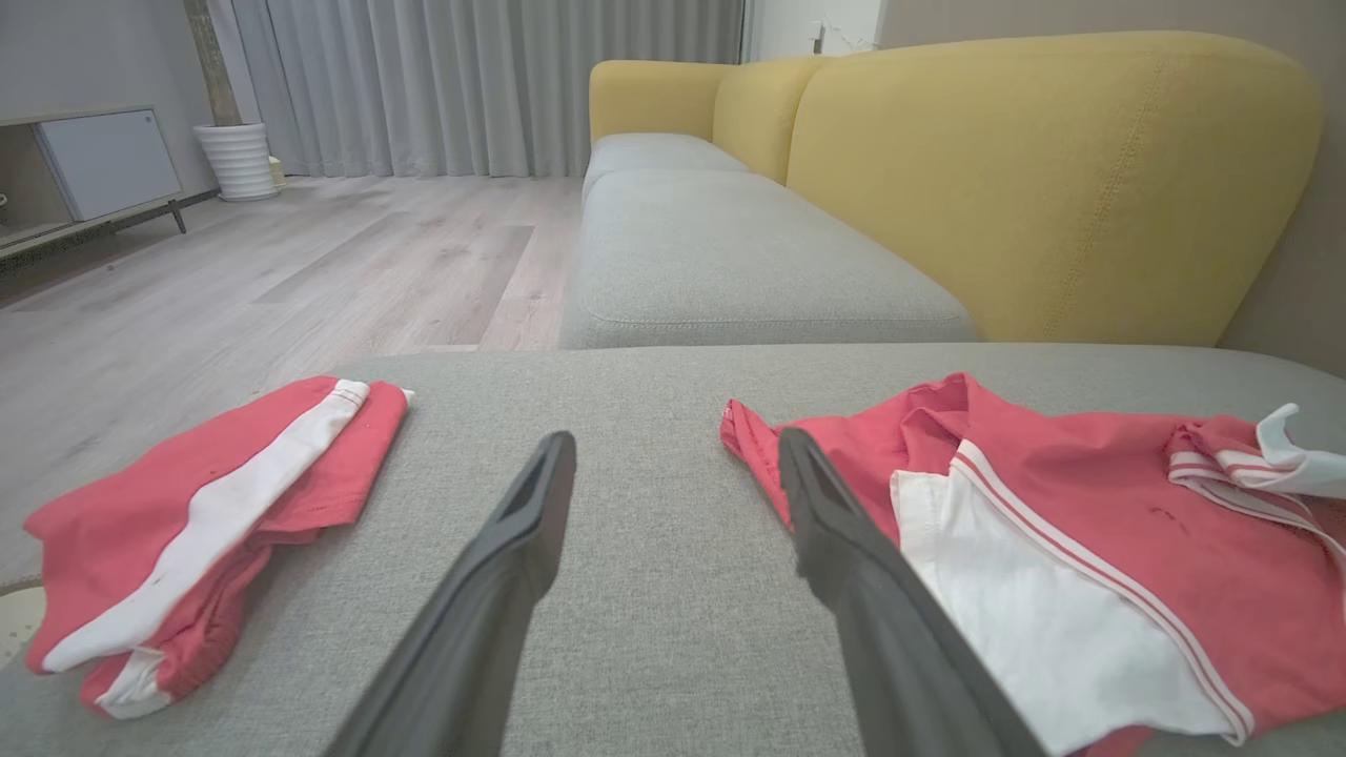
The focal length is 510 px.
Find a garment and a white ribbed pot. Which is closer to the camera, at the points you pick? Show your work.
Garment: pixel (156, 537), depth ≈ 22.4 cm
White ribbed pot: pixel (231, 143), depth ≈ 254.4 cm
Compare the depths: 22.4 < 254.4
Closer: garment
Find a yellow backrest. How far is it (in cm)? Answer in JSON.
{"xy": [1073, 169], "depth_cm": 59.4}
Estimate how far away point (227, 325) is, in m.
1.35
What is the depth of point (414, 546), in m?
0.26
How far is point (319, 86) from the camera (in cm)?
313.3
